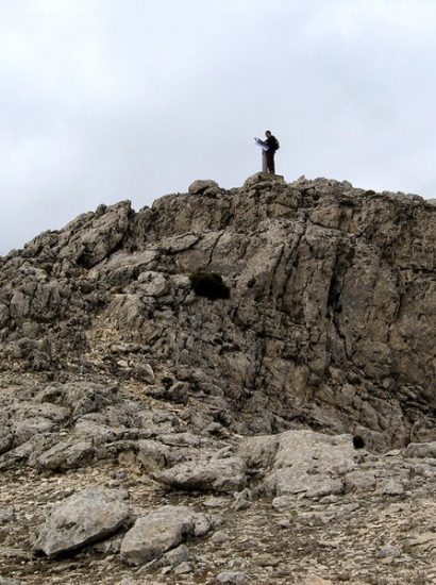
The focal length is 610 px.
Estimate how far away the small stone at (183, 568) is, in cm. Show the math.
Opposite edges: (173, 570), (191, 566)
Real size ≈ 38.2 cm
Size in pixels = √((191 - 173)² + (570 - 566)²) = 18 px
Distance from the camera = focal length × real size / size in pixels = 610 × 38.2 / 18 = 1294.6 cm
